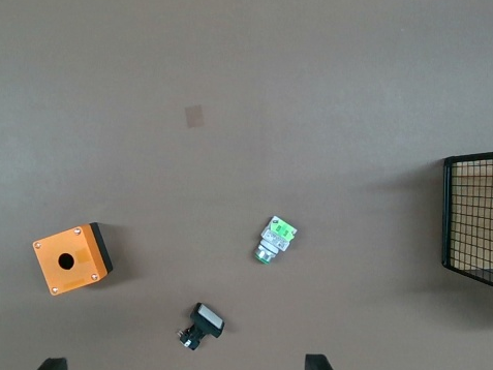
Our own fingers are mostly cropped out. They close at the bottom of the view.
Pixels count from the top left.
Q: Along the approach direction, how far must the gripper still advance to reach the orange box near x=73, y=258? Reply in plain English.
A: Approximately 0.361 m.
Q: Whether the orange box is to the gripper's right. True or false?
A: False.
